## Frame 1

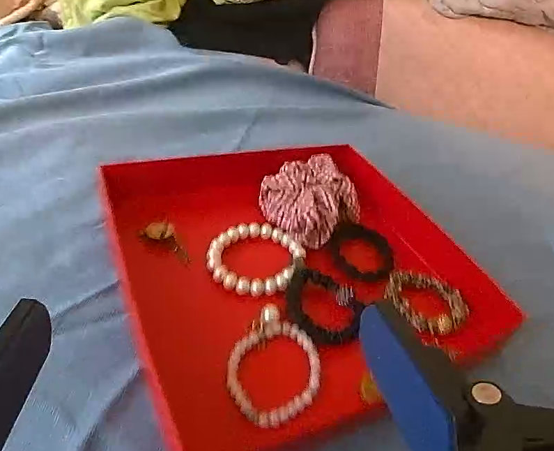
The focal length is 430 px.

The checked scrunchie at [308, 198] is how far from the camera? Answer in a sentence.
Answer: I'd estimate 31.8 centimeters.
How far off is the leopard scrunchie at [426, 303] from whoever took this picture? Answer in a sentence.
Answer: The leopard scrunchie at [426, 303] sits about 29.9 centimeters away.
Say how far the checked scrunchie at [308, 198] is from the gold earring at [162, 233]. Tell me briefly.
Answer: 11.0 centimeters or so.
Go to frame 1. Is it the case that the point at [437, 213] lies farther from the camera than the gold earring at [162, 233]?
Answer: Yes
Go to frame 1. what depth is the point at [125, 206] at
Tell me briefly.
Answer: 32.1 centimeters.
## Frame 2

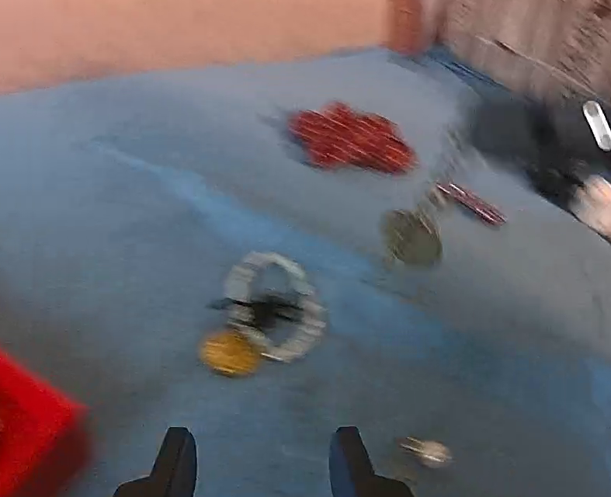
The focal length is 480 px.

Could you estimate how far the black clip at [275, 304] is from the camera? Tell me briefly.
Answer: Roughly 23.8 centimeters from the viewpoint.
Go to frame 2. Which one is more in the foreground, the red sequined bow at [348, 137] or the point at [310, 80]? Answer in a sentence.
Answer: It looks like the red sequined bow at [348, 137] is nearer.
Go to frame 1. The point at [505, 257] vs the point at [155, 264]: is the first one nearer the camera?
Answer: No
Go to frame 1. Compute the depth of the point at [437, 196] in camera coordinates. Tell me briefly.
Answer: Roughly 42.8 centimeters from the viewpoint.
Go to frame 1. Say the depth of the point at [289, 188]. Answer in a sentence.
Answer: The point at [289, 188] sits about 33.8 centimeters away.
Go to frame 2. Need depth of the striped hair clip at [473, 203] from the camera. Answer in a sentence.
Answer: The camera is 36.7 centimeters from the striped hair clip at [473, 203].
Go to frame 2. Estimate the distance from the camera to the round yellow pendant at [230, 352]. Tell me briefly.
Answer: Somewhere near 21.0 centimeters.
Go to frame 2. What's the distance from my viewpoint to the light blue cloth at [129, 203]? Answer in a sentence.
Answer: The camera is 28.8 centimeters from the light blue cloth at [129, 203].
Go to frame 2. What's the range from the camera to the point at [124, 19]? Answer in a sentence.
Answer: That's 48.9 centimeters.
